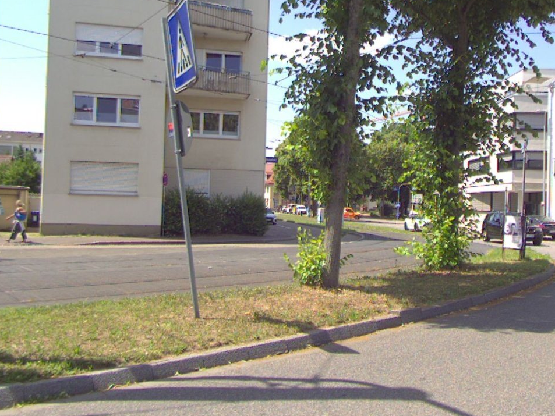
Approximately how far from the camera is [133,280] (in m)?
11.2

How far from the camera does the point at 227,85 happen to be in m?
28.1

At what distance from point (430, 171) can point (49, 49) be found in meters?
19.5

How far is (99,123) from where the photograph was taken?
84.9 ft

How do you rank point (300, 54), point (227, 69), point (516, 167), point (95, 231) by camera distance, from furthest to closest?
point (516, 167) → point (227, 69) → point (95, 231) → point (300, 54)

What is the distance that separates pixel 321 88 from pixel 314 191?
5.02ft

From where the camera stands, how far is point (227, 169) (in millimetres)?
29877

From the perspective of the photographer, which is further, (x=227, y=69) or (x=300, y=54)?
(x=227, y=69)

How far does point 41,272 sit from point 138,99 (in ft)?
51.3

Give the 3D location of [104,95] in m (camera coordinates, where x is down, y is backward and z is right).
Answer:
(-4.93, -26.07, -7.87)

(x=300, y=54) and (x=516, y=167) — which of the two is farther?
(x=516, y=167)

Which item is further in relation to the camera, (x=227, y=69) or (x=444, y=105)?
(x=227, y=69)

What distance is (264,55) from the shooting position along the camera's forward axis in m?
9.04

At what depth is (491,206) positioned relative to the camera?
52.4 meters

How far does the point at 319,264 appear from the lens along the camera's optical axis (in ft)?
28.8

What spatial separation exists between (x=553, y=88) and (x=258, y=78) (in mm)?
22761

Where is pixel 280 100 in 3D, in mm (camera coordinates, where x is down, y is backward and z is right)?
(-1726, -9535, 50)

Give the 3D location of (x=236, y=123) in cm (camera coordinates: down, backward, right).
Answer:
(-429, -3000, -215)

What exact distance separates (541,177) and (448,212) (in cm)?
3269

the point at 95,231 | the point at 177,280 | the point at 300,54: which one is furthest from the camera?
the point at 95,231

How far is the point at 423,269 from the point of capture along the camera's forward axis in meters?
11.8

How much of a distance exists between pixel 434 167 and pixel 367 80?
4182mm

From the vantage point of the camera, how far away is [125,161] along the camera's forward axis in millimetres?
26258
